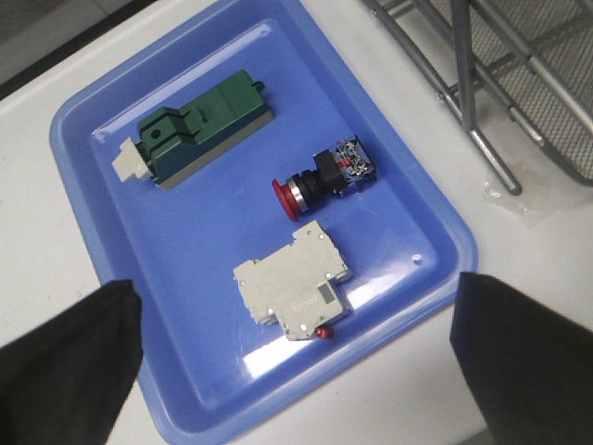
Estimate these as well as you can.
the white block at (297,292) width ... 74 mm
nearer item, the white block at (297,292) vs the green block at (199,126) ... The white block
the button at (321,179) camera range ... 340 mm
